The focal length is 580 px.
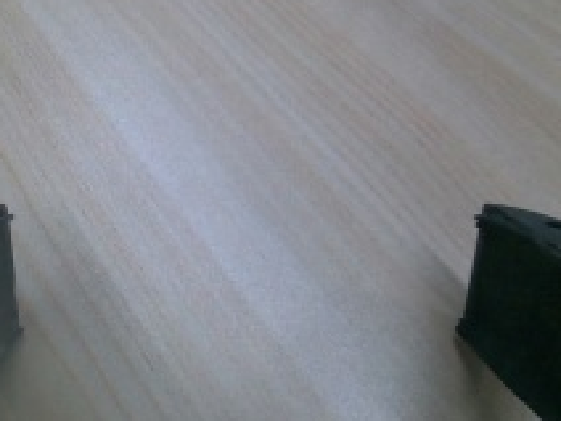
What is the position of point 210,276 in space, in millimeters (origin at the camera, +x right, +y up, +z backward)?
(-14, -13, -110)

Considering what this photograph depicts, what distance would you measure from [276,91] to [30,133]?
0.185ft

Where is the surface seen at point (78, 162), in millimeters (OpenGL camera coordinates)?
(-43, 10, -118)

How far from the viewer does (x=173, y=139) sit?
0.406ft

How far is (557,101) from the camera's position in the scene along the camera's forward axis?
143 millimetres

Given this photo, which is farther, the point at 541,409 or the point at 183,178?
the point at 183,178

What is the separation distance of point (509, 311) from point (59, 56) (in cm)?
10.8

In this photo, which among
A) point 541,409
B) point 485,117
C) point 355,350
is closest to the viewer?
point 541,409

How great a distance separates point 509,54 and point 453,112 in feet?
0.082

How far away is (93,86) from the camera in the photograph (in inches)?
5.03

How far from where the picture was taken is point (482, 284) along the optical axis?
3.65 inches

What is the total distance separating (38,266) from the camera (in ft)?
0.347

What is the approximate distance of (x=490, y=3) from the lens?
0.514 ft

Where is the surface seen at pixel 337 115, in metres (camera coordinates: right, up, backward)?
(0.012, 0.022, -0.133)

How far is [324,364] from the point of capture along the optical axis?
0.106 metres

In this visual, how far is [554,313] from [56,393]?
0.254ft

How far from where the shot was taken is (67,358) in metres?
0.099

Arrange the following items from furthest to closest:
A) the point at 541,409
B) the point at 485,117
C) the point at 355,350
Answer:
the point at 485,117 > the point at 355,350 > the point at 541,409

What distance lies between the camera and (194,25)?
0.141 metres

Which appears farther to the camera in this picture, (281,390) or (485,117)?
(485,117)

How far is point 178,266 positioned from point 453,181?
6.1 cm

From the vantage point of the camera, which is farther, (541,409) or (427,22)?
(427,22)

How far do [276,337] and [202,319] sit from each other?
0.014 metres
